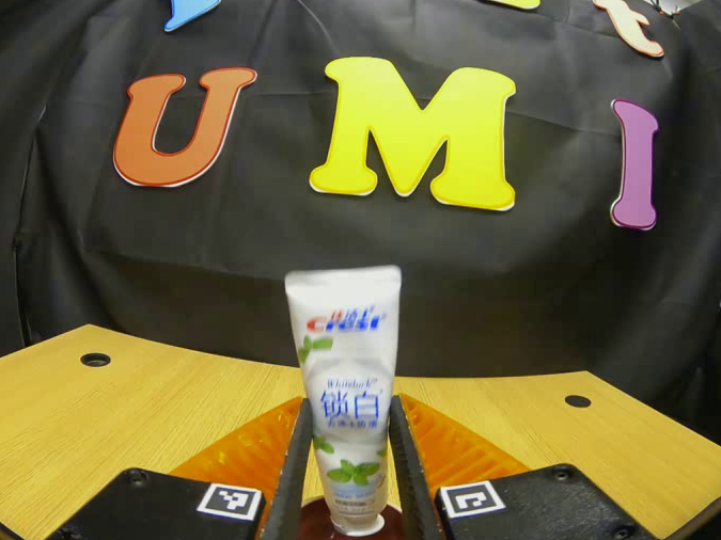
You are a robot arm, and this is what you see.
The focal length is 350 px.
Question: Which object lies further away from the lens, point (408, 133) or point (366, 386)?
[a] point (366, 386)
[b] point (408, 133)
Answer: b

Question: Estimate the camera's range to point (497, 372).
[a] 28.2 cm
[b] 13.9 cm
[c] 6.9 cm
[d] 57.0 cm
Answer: d

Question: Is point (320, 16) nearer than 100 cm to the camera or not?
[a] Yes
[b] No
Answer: a

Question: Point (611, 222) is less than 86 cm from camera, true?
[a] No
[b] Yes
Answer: b

